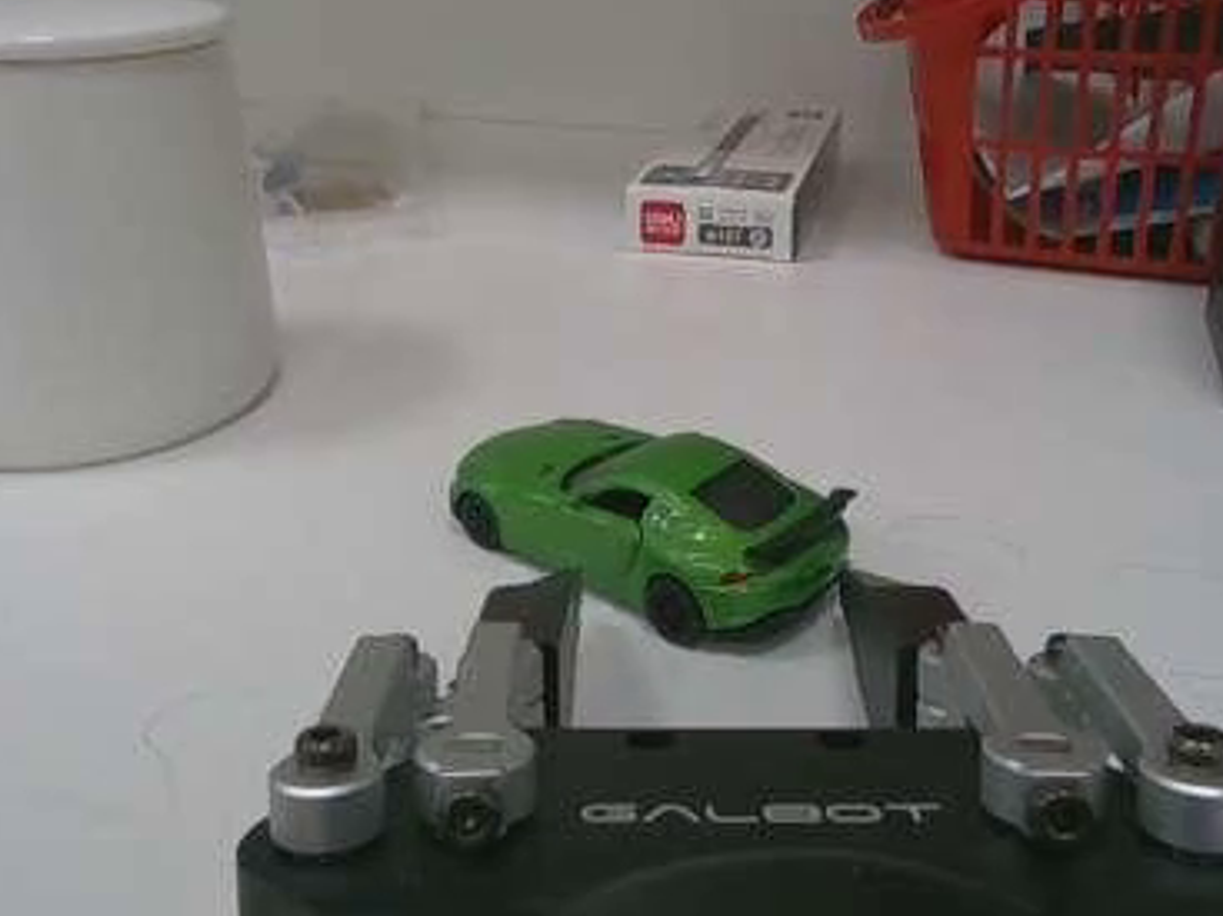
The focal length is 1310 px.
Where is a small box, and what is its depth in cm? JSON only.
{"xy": [734, 184], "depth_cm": 43.7}
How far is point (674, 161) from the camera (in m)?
0.47
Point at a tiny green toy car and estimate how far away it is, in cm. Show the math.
Location: (658, 527)
Edges: (613, 605), (686, 434)
Span in the image = √((686 − 613)² + (605 − 434)²) = 186 px
Real span ≈ 3.5 cm
Depth = focal length × real span ÷ span in the image = 1310 × 3.5 ÷ 186 = 24.7 cm
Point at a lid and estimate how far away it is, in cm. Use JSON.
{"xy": [44, 28], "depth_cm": 27.0}
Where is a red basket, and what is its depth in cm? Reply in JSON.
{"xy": [1101, 61], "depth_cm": 38.4}
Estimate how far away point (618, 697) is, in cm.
21.5
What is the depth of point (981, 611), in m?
0.24
